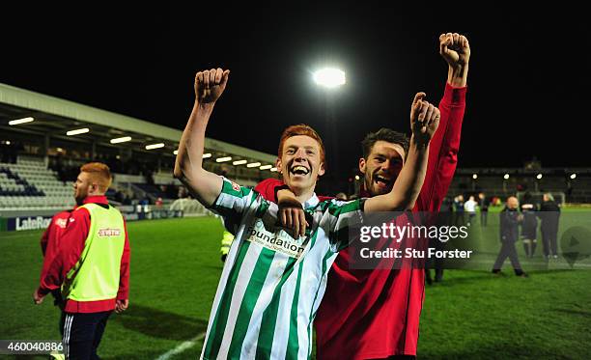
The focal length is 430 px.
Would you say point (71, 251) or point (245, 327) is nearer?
point (245, 327)

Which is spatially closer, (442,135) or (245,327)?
(245,327)

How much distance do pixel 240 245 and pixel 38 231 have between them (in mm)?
20344

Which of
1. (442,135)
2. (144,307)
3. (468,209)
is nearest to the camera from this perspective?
(442,135)

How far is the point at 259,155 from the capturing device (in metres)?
52.7

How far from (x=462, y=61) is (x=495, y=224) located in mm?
27109

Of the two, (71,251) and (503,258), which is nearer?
(71,251)

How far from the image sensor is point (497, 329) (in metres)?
5.70

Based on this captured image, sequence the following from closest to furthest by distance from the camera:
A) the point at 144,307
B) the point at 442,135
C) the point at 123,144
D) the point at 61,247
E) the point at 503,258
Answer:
the point at 442,135, the point at 61,247, the point at 144,307, the point at 503,258, the point at 123,144

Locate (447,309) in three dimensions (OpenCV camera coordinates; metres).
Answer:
(2.39, 2.03, 6.73)

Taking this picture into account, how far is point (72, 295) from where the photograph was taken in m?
3.29

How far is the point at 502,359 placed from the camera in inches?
181

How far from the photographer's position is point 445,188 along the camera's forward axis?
2.24m

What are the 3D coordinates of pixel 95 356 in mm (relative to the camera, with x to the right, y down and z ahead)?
(-1638, 1445, 3504)

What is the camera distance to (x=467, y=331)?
219 inches

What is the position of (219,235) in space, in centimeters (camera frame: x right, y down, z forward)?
(-334, 247, 1891)

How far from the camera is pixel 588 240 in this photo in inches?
527

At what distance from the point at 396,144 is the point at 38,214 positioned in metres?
21.9

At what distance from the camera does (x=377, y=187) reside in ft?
7.65

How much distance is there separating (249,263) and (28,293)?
742 cm

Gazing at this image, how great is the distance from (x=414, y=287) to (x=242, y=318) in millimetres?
970

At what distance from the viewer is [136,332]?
216 inches

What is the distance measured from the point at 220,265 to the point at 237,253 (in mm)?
9191
